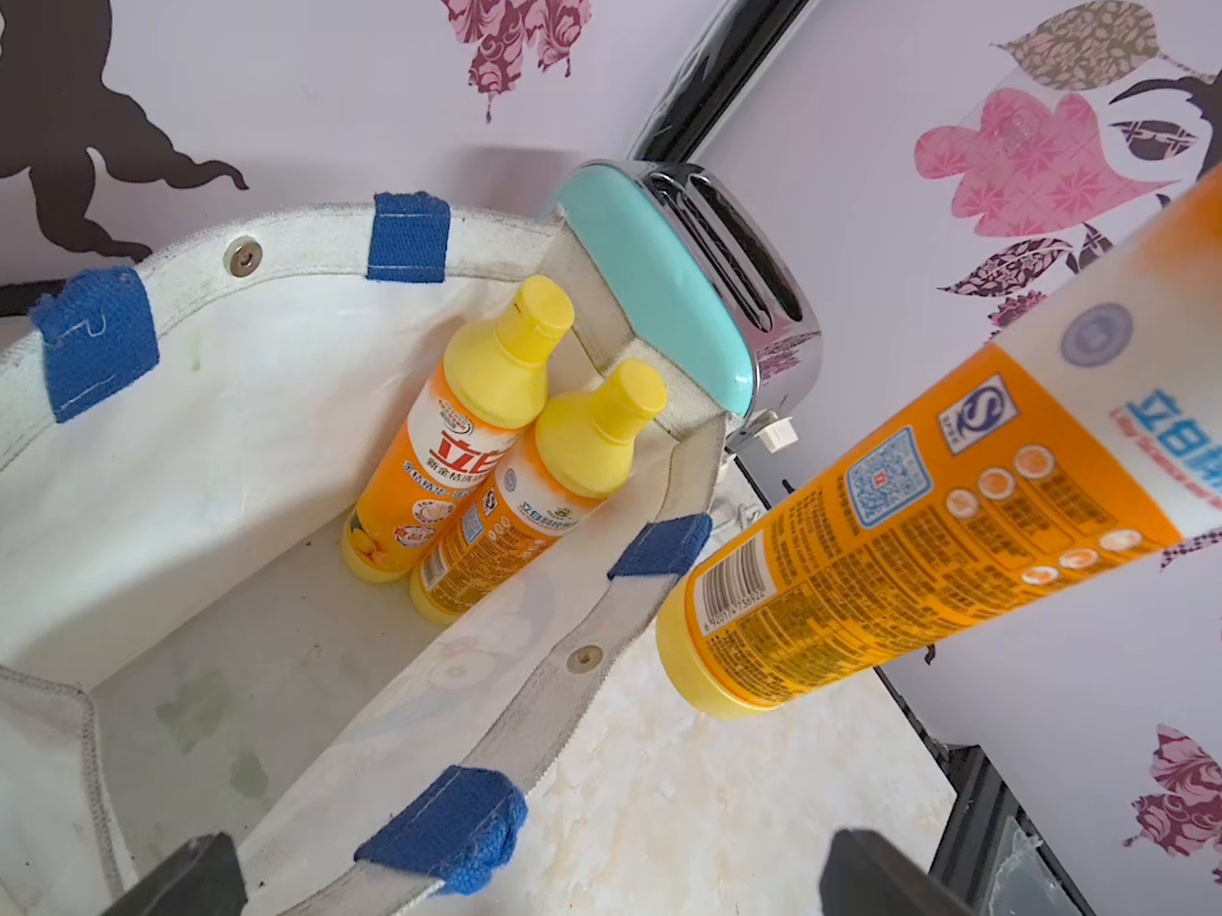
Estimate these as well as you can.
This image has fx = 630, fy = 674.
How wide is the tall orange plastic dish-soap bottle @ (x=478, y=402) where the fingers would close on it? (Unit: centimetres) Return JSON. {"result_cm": 5}
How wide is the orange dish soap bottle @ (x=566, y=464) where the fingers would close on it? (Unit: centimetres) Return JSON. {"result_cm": 5}
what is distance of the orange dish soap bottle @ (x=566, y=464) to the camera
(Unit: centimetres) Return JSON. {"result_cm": 31}
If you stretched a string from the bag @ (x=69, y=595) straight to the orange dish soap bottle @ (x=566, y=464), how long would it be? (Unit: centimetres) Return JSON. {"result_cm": 22}
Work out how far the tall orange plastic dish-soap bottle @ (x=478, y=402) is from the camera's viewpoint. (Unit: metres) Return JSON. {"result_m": 0.30}
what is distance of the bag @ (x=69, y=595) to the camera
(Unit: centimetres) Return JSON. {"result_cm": 26}
